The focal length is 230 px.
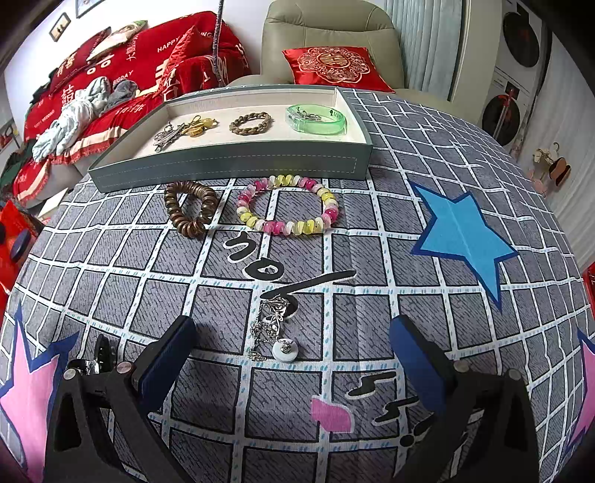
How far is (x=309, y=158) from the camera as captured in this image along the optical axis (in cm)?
16.8

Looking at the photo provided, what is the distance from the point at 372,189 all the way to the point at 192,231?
14.3cm

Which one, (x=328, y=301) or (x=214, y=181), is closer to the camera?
(x=328, y=301)

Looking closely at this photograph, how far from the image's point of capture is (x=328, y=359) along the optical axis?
10.3 centimetres

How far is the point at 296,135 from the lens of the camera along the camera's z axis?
22.8 cm

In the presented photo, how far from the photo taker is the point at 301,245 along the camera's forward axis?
0.473ft

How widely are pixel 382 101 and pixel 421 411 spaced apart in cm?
46.6

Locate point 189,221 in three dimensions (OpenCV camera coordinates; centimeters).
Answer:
(-7.0, -2.2, 14.5)

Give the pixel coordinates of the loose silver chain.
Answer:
(269,327)

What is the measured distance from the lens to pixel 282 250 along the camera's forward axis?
14.2cm

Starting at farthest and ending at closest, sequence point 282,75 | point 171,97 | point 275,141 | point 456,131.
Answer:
point 282,75 > point 171,97 > point 456,131 > point 275,141

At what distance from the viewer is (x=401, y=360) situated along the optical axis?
89mm

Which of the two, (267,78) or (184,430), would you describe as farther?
(267,78)

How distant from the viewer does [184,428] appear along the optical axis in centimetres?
7.9

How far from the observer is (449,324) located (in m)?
0.11

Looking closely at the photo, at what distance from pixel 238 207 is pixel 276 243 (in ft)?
0.13

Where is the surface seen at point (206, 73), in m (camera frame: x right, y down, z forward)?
(-0.331, -0.707, 0.641)

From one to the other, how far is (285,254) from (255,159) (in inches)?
3.35
